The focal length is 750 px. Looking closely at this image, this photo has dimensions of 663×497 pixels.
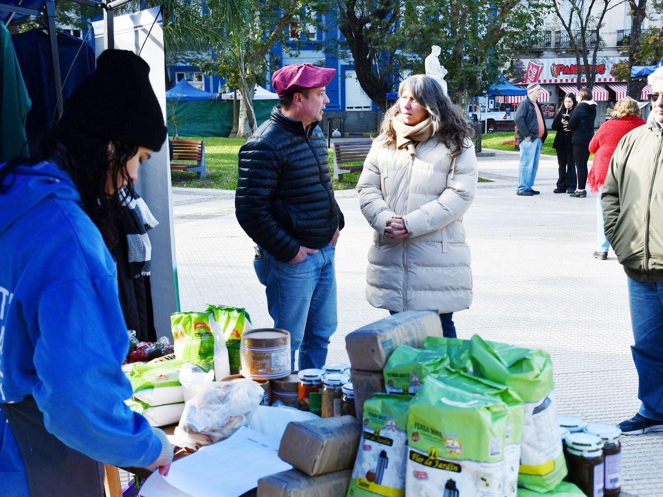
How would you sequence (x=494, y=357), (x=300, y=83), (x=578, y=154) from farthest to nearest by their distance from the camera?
1. (x=578, y=154)
2. (x=300, y=83)
3. (x=494, y=357)

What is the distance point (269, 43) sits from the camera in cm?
2820

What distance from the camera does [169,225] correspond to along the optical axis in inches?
184

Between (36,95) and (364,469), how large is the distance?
386 cm

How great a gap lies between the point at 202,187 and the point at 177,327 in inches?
542

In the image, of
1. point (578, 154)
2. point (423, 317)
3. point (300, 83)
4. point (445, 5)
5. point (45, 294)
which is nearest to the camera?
point (45, 294)

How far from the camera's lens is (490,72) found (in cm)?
2495

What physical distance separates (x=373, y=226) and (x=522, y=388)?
240cm

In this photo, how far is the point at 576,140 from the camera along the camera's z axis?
43.5ft

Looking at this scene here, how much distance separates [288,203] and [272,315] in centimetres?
62

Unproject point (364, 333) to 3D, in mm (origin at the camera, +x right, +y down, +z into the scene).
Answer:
(92, 235, 2077)

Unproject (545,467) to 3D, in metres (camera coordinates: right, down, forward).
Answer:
(0.53, 0.54, 1.86)

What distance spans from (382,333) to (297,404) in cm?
73

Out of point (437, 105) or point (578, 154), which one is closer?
point (437, 105)

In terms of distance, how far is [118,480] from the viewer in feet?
8.91

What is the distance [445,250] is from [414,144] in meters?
0.61

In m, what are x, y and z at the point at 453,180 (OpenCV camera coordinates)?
(0.66, -0.37, 4.06)

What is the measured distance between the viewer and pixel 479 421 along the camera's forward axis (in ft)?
5.43

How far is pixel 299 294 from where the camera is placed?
3.97m

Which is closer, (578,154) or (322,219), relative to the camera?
(322,219)

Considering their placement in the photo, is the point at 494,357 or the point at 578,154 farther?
the point at 578,154

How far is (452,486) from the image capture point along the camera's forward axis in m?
1.71

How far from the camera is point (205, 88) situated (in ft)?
143
